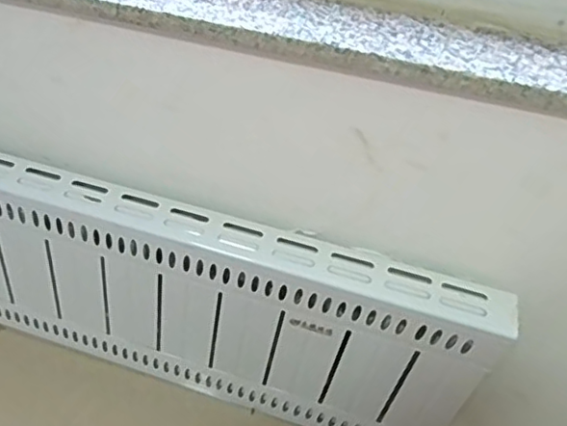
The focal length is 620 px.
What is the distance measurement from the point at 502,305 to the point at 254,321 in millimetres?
288

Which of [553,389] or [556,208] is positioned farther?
[553,389]

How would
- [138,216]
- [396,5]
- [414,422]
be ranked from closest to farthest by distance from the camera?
[396,5] → [138,216] → [414,422]

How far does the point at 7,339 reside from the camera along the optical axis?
114.4cm

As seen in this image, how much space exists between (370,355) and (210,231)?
24.9cm

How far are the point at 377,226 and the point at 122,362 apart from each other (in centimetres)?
46.8

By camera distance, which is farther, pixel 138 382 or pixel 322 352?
pixel 138 382

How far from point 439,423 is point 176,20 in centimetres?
61.8

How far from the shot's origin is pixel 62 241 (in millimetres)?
787

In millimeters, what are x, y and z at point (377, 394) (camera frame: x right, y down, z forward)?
(119, 240, 857)

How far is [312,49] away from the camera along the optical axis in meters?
0.612

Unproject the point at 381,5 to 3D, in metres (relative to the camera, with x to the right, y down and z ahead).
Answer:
(0.099, -0.219, 0.671)

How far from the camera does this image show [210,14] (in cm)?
62.2

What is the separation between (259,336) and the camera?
826 millimetres

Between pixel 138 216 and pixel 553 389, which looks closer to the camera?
pixel 138 216

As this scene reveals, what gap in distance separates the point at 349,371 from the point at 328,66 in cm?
41.0

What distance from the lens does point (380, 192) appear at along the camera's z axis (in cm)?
74.7

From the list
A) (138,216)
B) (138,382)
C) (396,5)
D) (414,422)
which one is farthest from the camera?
(138,382)

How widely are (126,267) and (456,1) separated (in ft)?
1.625

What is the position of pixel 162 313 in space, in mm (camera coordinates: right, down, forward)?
(-171, 139, 846)

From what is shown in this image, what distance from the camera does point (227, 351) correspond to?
2.871 ft

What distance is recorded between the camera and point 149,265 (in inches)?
30.62

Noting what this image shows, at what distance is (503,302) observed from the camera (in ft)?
2.393
